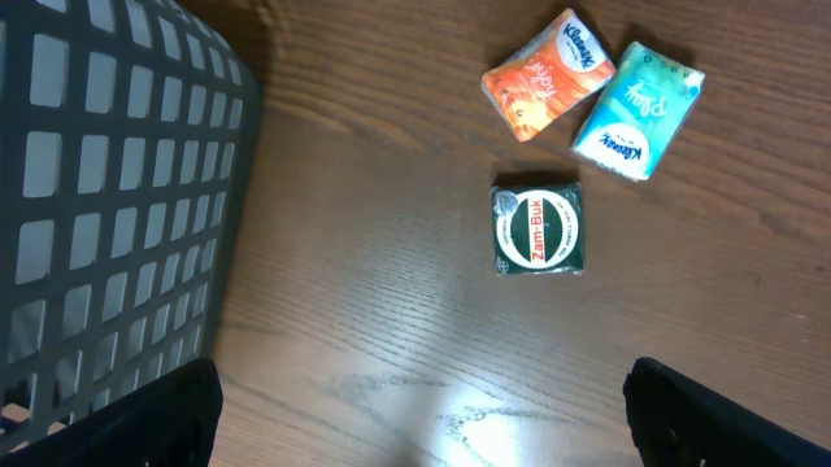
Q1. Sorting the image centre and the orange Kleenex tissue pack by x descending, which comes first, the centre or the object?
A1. the object

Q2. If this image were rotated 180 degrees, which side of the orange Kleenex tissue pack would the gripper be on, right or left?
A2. right

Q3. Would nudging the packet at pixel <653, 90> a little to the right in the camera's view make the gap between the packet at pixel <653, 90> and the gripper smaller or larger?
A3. larger

